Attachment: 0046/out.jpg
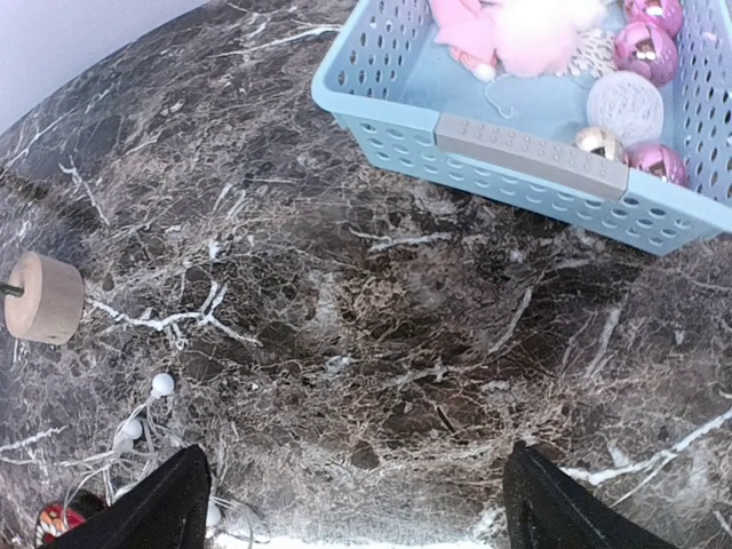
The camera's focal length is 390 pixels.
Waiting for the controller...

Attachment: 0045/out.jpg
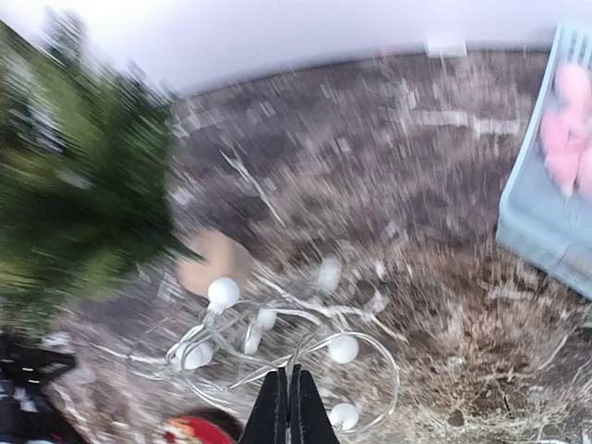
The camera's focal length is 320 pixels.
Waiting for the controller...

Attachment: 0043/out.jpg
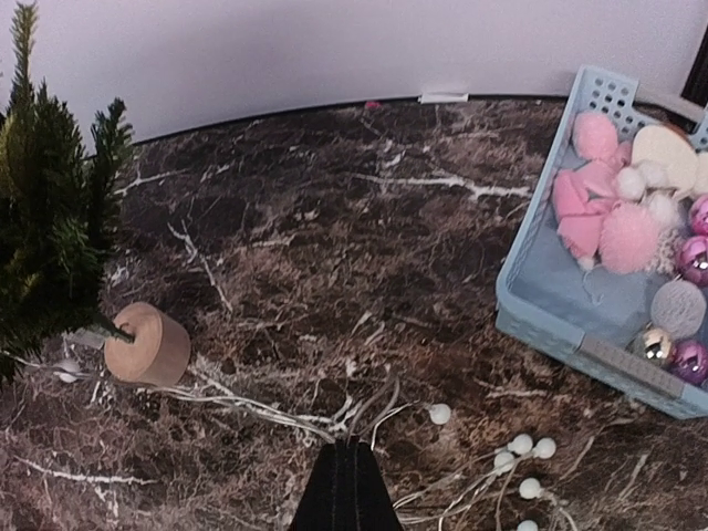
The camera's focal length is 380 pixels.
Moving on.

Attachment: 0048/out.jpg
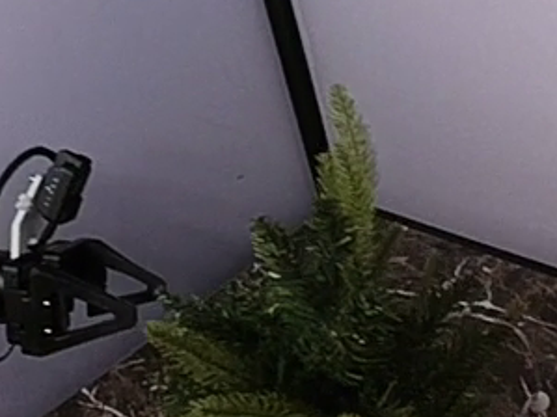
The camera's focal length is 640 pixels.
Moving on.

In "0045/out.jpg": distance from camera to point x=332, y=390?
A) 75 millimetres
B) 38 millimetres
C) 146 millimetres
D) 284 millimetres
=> D
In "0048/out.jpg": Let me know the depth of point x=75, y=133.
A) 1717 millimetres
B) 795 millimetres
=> B
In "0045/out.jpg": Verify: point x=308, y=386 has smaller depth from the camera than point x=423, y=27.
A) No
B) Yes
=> B
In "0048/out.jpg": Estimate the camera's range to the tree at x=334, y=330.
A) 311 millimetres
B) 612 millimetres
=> A
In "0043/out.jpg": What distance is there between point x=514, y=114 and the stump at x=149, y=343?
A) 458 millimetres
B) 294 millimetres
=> A
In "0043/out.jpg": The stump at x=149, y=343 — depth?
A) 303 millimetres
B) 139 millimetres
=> A
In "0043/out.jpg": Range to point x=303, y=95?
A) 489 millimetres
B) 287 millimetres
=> A
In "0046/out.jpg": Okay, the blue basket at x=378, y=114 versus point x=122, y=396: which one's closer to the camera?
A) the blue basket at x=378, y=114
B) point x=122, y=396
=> A
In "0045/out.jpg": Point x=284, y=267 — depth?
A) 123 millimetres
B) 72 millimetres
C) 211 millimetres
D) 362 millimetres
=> D
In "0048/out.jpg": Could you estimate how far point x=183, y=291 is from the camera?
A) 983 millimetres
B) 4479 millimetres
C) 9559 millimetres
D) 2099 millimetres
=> A
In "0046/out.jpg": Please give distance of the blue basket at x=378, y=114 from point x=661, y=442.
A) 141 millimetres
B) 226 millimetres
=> B
